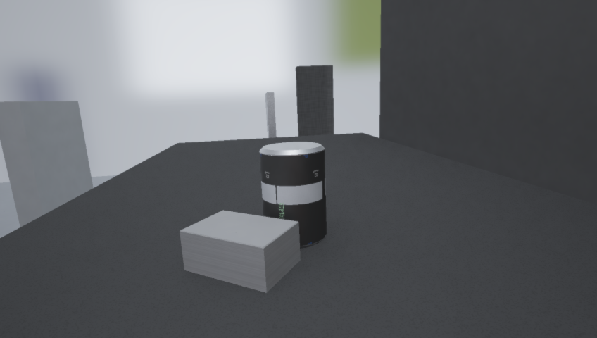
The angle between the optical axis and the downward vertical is 78°.
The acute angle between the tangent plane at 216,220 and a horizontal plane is 0°.
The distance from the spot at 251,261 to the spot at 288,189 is 0.09 meters.
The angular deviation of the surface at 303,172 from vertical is 0°.
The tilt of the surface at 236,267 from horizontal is 90°.
